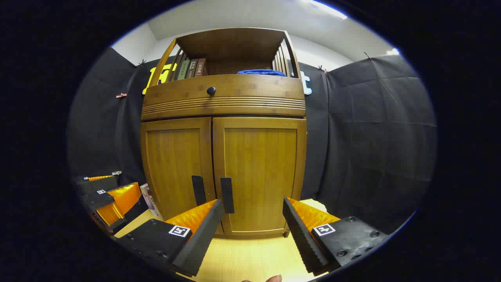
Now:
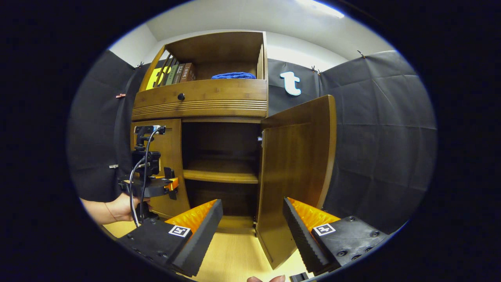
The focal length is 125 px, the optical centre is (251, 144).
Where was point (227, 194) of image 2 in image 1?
hidden
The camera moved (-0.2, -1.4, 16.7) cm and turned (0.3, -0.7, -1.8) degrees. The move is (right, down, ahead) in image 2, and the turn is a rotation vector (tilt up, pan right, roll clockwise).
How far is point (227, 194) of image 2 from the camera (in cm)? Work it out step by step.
Match in image 1: hidden, so can't triangulate
Depth ≈ 73.2 cm
